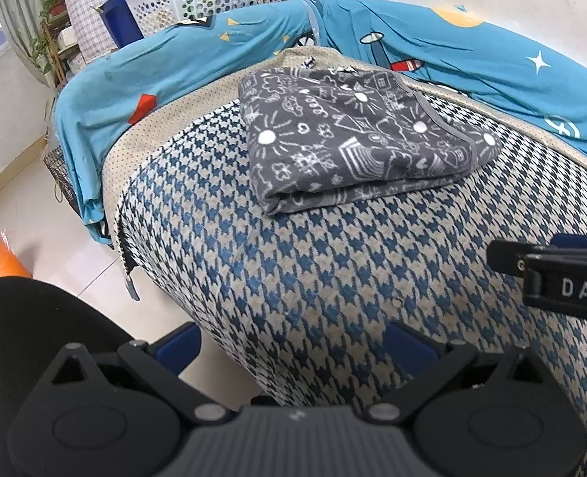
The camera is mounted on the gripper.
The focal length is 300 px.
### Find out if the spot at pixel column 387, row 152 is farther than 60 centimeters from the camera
No

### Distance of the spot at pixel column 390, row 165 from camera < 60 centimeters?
Yes

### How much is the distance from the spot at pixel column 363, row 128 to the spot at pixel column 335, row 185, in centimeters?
8.0 centimeters

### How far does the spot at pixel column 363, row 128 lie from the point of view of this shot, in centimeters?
28.6 centimeters

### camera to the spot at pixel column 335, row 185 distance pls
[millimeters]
260 millimeters

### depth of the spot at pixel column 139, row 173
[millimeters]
370 millimeters

